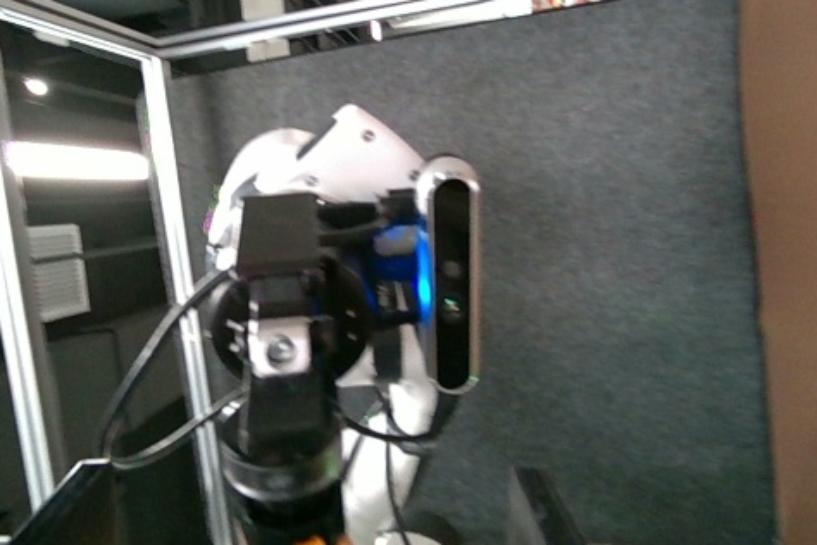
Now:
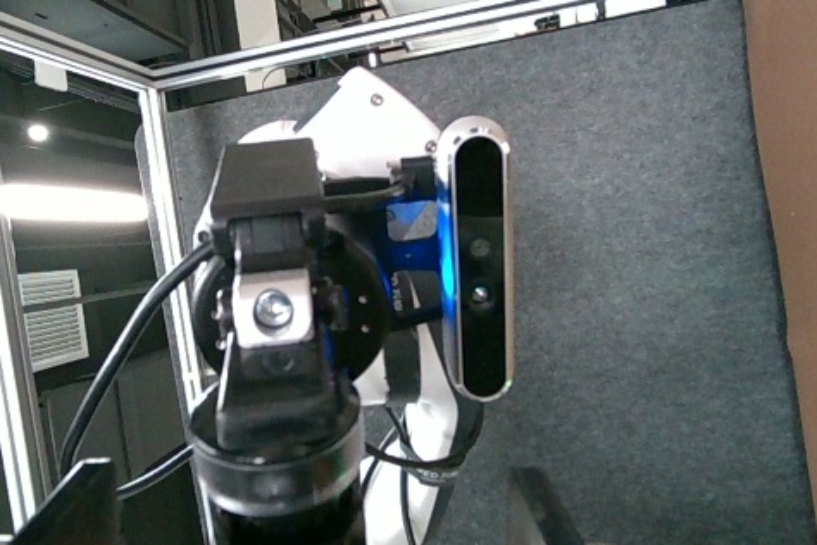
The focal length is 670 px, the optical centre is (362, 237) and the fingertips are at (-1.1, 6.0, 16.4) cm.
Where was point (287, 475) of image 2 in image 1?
[290, 474]
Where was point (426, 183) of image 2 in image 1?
[408, 212]
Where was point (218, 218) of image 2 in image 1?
[239, 273]
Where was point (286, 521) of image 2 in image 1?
[288, 505]
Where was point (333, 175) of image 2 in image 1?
[330, 199]
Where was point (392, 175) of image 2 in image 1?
[379, 203]
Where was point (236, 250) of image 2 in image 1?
[253, 300]
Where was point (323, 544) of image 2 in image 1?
[313, 520]
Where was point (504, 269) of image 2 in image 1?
[469, 289]
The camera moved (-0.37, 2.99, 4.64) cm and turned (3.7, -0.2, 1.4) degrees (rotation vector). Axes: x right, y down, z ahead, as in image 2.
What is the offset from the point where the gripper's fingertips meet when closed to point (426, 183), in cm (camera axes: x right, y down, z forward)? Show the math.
Match in image 1: (408, 212)
Lens distortion: small
Without the rotation = (408, 212) rotated by (-3.7, 0.2, -1.4) degrees = (410, 254)
Disparity in y = 254 - 183 = 71 px
Pixels from centre = 254 - 237 = 17 px
Depth = (focal length * move down - pixels from centre * move ahead) / disparity = (670 * 2.99 - 17 * 4.64) / 71 = (2003.3 - 78.88) / 71 = 1924.42 / 71 = 27.1 cm
Right of the camera = (x - centre x) * depth / focal length = (426 - 362) * 27.1 / 670 = 2.6 cm
Down from the camera = (y - centre y) * depth / focal length = (183 - 237) * 27.1 / 670 = -2.2 cm
From the fingertips = (right, down, depth) - fingertips = (2.6, -2.2, 27.1) - (-1.1, 6.0, 16.4) = (3.7, -8.2, 10.7) cm
Is that point where the fingertips would close? no
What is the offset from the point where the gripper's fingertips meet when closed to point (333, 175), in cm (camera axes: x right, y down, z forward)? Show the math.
Match in image 1: (330, 199)
Lens distortion: small
Without the rotation = (330, 199) rotated by (-3.7, 0.2, -1.4) degrees = (332, 243)
Disparity in y = 243 - 175 = 68 px
Pixels from centre = 243 - 237 = 6 px
Depth = (focal length * move down - pixels from centre * move ahead) / disparity = (670 * 2.99 - 6 * 4.64) / 68 = (2003.3 - 27.84) / 68 = 1975.46 / 68 = 29.1 cm
Right of the camera = (x - centre x) * depth / focal length = (333 - 362) * 29.1 / 670 = -1.3 cm
Down from the camera = (y - centre y) * depth / focal length = (175 - 237) * 29.1 / 670 = -2.7 cm
From the fingertips = (right, down, depth) - fingertips = (-1.3, -2.7, 29.1) - (-1.1, 6.0, 16.4) = (-0.2, -8.7, 12.7) cm
Is that point where the fingertips would close? no
